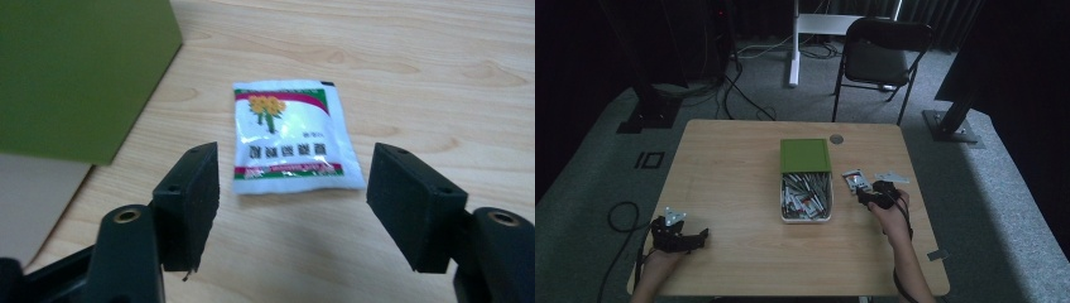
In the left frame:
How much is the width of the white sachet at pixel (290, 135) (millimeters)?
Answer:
roughly 67 millimeters
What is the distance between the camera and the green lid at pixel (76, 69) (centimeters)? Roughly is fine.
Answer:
roughly 13 centimeters
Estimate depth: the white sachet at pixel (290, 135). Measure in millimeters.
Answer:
roughly 159 millimeters
